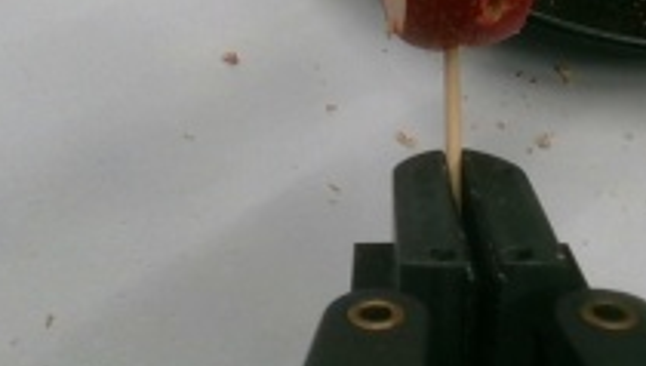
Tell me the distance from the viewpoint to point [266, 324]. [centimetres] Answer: Around 14.6 cm.
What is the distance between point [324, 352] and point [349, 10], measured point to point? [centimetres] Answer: About 15.5 cm apart.
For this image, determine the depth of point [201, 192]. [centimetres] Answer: The camera is 16.5 cm from point [201, 192].
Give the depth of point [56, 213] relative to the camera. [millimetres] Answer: About 160 mm.
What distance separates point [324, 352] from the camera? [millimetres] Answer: Roughly 66 mm.
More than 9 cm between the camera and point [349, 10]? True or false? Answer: true
